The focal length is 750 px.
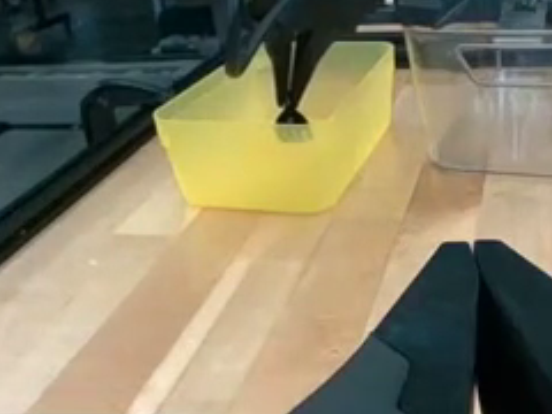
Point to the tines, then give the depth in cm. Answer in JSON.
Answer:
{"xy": [293, 129], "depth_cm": 46.8}

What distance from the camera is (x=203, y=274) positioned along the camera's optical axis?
0.457 metres

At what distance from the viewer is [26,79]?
393.7cm

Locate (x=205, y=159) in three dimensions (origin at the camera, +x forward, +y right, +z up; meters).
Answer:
(0.497, -0.044, 0.031)

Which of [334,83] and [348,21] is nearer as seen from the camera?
[348,21]

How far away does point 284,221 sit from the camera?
498 mm

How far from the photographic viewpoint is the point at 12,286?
1.573 feet

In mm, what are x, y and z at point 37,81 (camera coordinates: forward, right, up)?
(3935, -1179, 640)

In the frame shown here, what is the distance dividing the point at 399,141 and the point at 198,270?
210 mm

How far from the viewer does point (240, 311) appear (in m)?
0.417

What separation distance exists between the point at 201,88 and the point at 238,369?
267 millimetres

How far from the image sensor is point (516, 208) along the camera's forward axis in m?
0.466

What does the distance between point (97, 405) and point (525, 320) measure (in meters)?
0.321

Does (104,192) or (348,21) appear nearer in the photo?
(348,21)

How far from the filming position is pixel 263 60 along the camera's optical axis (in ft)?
2.168

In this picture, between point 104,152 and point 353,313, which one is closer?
point 353,313

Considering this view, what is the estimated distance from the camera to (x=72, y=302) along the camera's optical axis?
0.452 m

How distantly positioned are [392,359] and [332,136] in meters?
0.415
